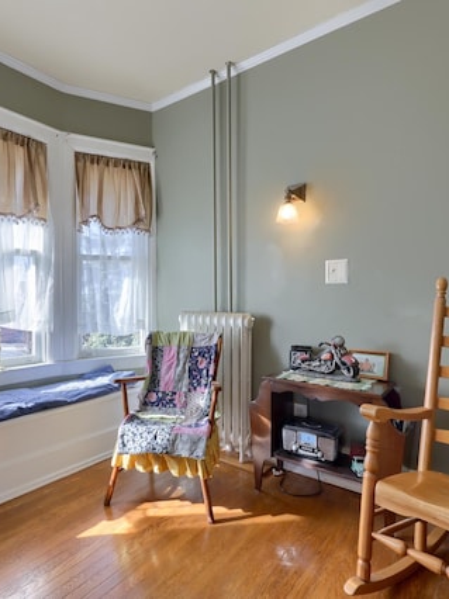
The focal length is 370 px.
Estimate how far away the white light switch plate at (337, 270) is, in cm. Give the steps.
Opposite edges: (336, 259), (336, 284)
Real size ~ 15.1 cm
Size in the image = 284 - 259 = 25 px
Distance from the camera = focal length * real size / size in the image = 370 * 15.1 / 25 = 223.5 cm
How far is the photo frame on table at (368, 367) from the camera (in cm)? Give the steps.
Opposite edges: (352, 354), (390, 354)
Real size ~ 20.9 cm
Size in the image = 390 - 352 = 38 px
Distance from the camera = focal length * real size / size in the image = 370 * 20.9 / 38 = 203.5 cm
